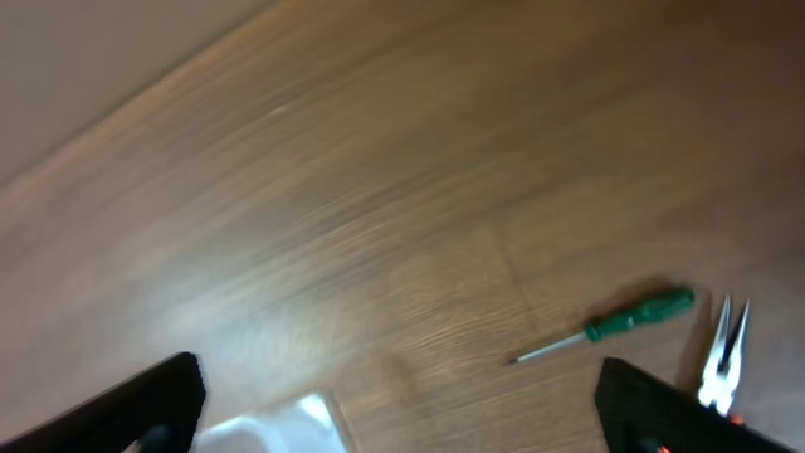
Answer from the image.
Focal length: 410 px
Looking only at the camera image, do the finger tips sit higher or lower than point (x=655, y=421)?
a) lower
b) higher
b) higher
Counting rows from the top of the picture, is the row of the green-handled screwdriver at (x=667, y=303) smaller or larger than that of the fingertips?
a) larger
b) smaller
b) smaller
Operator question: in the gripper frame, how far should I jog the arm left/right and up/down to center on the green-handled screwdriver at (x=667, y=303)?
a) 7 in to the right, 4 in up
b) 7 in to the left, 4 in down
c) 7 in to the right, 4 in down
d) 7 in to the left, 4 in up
c) 7 in to the right, 4 in down
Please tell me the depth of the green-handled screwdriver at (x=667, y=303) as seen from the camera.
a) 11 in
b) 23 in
a) 11 in
